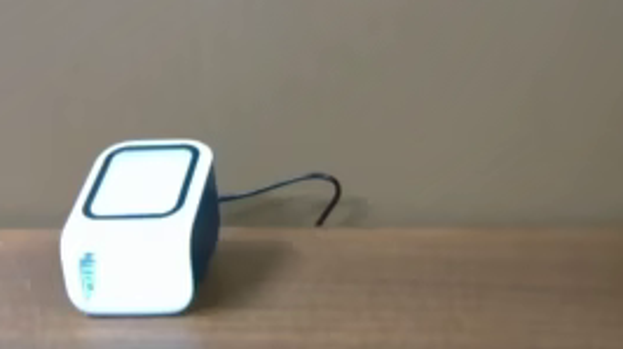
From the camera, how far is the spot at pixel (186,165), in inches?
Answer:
22.4
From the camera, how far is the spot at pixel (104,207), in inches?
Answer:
21.4
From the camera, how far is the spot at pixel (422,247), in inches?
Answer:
23.5
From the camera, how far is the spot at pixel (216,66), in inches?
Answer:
24.9
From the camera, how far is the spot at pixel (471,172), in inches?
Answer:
24.4
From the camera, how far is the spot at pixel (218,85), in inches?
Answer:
25.1
